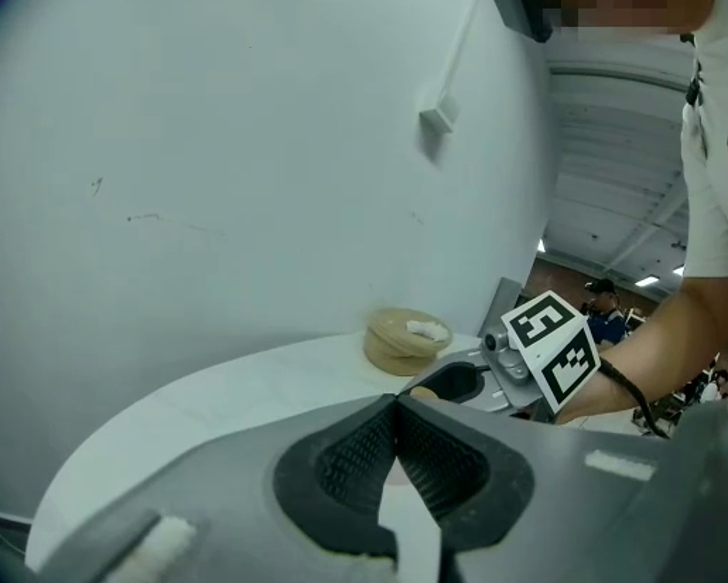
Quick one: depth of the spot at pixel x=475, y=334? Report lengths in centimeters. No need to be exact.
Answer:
122
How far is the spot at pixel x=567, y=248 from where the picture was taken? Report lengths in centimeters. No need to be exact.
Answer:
352
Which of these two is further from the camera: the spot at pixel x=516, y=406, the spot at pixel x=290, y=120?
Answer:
spot at pixel x=290, y=120
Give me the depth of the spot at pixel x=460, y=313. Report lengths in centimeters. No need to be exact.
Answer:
92
